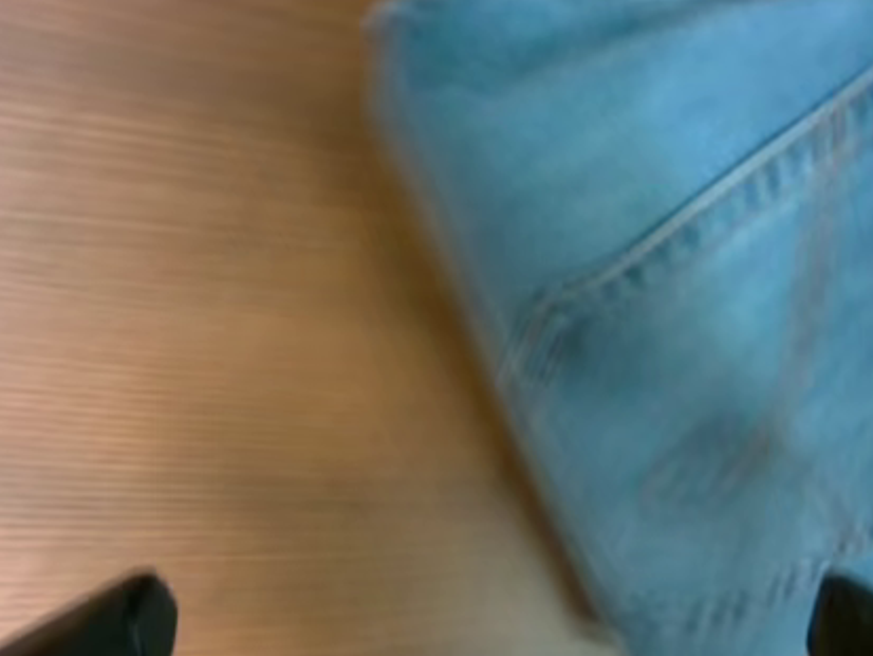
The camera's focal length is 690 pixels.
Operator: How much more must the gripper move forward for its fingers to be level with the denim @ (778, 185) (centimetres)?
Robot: About 15.0 cm, forward only.
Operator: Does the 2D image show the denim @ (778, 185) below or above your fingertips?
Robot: In the 2D image, the denim @ (778, 185) is above the fingertips.
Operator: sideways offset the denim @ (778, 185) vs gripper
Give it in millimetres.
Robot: My estimate is 91 mm to the right.
